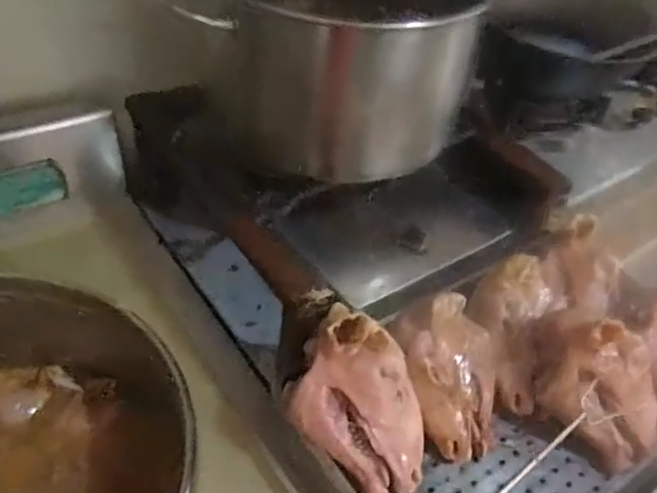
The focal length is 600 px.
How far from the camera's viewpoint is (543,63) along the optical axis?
1.021 metres

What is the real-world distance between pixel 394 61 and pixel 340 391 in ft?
1.373

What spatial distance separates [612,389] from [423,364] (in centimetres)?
22.9

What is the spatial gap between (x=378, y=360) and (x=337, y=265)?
0.236m

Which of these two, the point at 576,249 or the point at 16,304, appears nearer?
the point at 576,249

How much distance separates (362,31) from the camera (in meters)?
0.773

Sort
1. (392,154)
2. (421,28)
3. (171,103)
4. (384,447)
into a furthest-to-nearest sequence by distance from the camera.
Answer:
(171,103) → (392,154) → (421,28) → (384,447)

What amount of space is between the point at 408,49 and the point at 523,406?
1.569ft

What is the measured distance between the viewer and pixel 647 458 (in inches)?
27.44

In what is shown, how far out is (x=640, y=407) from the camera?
2.277 feet

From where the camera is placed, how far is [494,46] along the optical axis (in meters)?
1.008

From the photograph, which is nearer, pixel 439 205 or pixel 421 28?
pixel 421 28

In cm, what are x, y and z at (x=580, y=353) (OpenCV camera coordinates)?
(30.4, 13.0, 68.6)

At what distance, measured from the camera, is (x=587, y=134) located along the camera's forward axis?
1064 mm

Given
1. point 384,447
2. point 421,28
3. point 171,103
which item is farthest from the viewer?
point 171,103

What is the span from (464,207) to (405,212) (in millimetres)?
98

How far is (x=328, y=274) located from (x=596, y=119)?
0.591 m

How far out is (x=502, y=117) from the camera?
3.445 feet

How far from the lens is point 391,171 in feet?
2.791

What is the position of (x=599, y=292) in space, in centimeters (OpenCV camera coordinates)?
(39.8, 6.8, 83.9)

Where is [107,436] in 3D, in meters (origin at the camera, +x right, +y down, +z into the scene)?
(-0.361, 0.319, 1.009)

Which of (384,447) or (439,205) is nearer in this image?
(384,447)

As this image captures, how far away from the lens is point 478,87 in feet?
3.401
